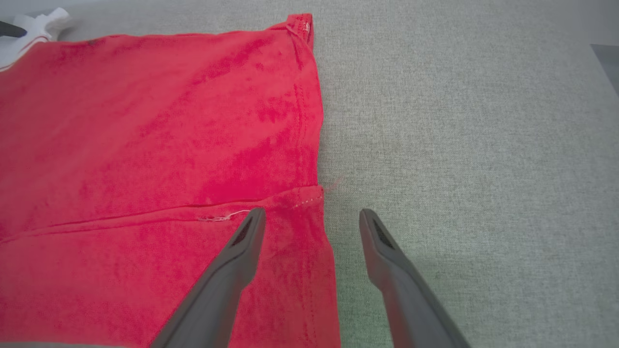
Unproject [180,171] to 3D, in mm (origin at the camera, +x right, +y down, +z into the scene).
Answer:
(-87, -1, 160)

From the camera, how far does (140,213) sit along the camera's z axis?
0.497 feet

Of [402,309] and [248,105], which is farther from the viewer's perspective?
[248,105]

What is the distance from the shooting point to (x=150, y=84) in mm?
187

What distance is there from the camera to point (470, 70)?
19.1 cm

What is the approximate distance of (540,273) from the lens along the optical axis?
5.45 inches

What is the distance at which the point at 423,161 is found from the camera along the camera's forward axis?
0.163 metres

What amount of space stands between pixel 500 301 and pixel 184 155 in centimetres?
21.8

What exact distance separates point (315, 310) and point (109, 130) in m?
0.192

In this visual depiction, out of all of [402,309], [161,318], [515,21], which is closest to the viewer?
[402,309]

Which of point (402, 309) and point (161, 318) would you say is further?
point (161, 318)

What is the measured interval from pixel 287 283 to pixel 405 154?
11.2 cm

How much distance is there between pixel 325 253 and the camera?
137mm

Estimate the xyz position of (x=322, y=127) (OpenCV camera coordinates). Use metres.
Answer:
(0.010, -0.034, 0.176)

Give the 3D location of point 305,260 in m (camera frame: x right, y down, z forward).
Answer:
(-0.002, 0.050, 0.136)

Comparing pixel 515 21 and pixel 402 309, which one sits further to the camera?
pixel 515 21

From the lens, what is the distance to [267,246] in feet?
0.450

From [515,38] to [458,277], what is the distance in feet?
0.715

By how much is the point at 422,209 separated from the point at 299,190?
7.9 centimetres

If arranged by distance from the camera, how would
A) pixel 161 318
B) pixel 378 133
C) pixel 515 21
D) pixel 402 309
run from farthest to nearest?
1. pixel 515 21
2. pixel 378 133
3. pixel 161 318
4. pixel 402 309

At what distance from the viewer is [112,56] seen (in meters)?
0.200

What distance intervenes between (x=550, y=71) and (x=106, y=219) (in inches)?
14.03

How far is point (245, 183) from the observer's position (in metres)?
0.155
